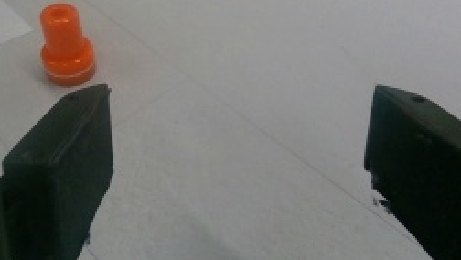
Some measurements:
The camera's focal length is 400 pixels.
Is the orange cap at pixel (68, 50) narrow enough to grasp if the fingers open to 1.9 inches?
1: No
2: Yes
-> 2
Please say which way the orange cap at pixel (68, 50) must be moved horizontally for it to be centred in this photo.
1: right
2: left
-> 1
